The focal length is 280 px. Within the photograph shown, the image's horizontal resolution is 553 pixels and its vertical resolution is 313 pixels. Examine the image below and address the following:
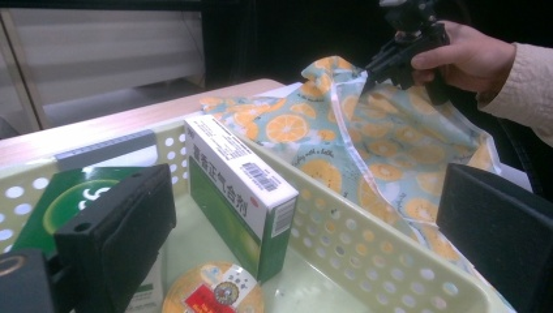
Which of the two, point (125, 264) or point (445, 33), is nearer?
point (125, 264)

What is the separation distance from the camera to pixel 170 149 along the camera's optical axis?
0.941ft

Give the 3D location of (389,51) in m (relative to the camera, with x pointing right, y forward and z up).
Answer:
(0.150, 0.374, 0.140)

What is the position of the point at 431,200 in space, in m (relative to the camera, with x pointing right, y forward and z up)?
(0.191, 0.349, -0.054)

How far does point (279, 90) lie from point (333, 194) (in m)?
0.446

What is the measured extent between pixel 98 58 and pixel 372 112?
140.6 cm

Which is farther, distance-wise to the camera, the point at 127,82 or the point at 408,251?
the point at 127,82

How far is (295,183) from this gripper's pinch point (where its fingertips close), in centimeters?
13.6

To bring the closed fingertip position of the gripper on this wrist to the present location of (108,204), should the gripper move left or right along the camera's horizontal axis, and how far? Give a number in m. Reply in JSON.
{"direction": "left", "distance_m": 0.049}

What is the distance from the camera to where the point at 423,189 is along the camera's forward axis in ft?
1.193

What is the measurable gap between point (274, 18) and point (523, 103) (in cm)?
107.8

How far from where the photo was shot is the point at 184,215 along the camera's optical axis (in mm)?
294

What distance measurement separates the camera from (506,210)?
0.069 meters

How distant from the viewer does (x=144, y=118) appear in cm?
49.2

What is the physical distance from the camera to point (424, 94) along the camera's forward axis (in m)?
0.392

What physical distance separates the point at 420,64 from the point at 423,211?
175mm

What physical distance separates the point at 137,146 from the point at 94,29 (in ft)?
4.421

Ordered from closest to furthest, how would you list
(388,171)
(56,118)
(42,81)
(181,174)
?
(181,174) → (388,171) → (42,81) → (56,118)

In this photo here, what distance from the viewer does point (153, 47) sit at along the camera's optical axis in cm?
150.4

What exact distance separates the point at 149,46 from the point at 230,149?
1.509 m

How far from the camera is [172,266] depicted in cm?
24.4

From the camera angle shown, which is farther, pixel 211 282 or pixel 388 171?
pixel 388 171

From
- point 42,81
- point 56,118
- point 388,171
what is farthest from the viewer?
point 56,118

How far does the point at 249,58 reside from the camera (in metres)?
1.411

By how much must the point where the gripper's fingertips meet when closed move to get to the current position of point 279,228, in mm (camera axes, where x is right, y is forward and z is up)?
(-7, 97, -46)

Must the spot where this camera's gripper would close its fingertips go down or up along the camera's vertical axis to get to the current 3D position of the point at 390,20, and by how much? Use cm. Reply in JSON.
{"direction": "up", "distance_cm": 17.8}

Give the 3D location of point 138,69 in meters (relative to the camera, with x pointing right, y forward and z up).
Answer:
(-0.736, 1.504, 0.465)
